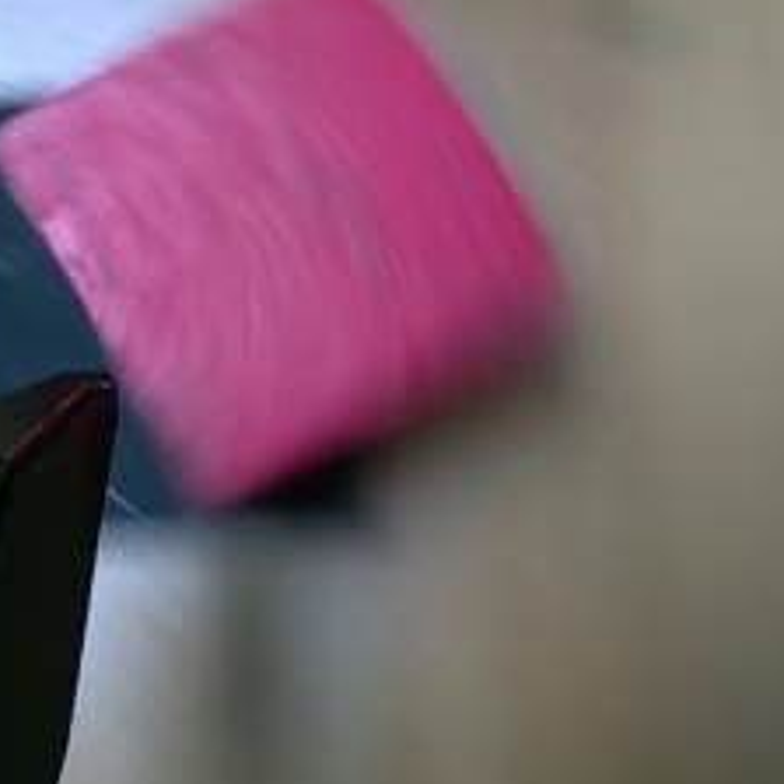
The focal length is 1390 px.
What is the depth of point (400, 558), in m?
0.163
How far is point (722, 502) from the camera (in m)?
0.165
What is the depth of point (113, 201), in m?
0.132
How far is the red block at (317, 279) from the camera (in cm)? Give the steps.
Physical span ≈ 4.4 cm
Endpoints: (175, 29), (401, 427)
Span in the image = √((401 - 175)² + (427 - 29)²) = 458 px
Depth = focal length · physical span / span in the image = 1390 · 4.4 / 458 = 13.4 cm
